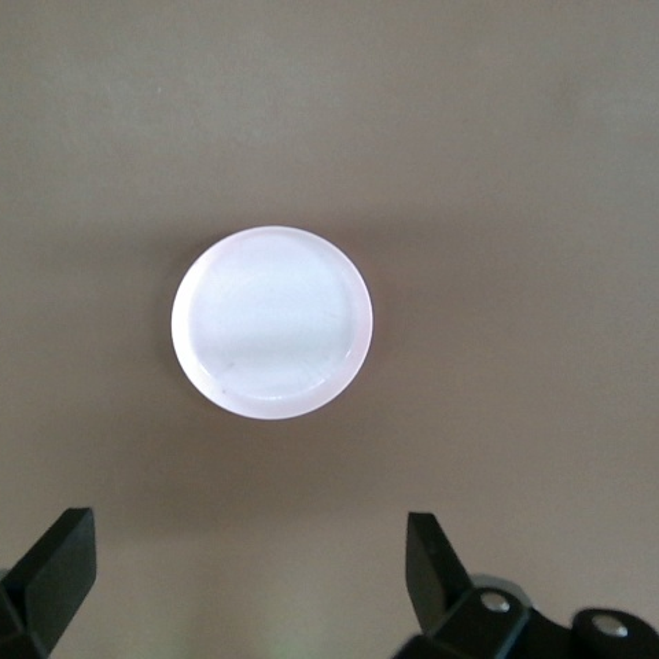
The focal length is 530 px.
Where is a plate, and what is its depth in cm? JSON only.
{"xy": [273, 308], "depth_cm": 50.1}
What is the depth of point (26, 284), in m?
0.473
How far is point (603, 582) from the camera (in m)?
0.637
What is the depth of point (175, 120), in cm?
44.5
